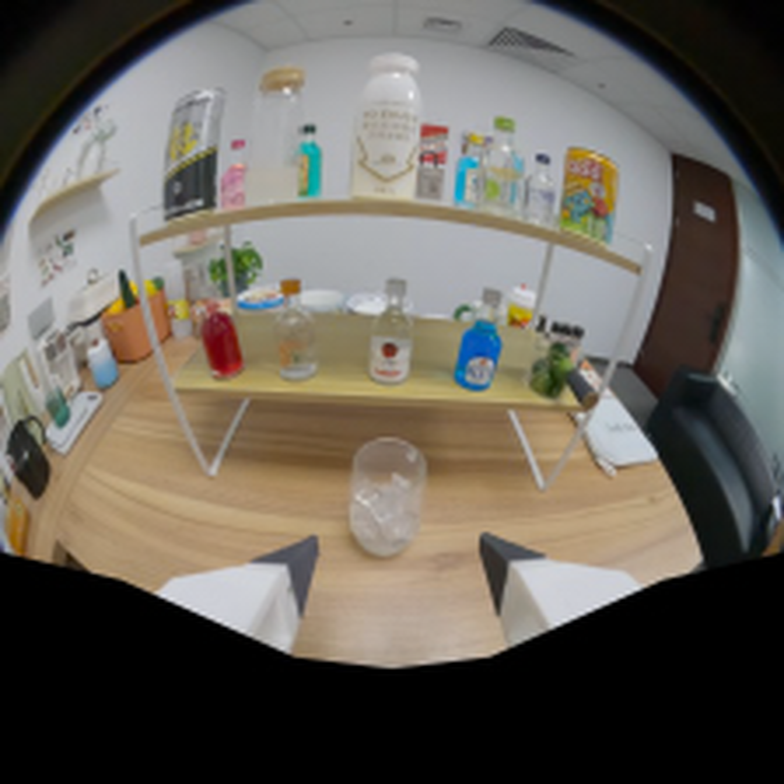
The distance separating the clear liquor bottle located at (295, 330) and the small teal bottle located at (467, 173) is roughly 246 millimeters.
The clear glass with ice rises 134 millimeters from the work surface.
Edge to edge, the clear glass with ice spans 58 millimeters.
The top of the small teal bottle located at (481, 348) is 235 millimeters above the work surface.
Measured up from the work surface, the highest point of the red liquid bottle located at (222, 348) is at 235 millimeters.
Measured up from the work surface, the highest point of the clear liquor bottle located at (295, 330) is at 250 millimeters.
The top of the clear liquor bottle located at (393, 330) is 237 millimeters above the work surface.
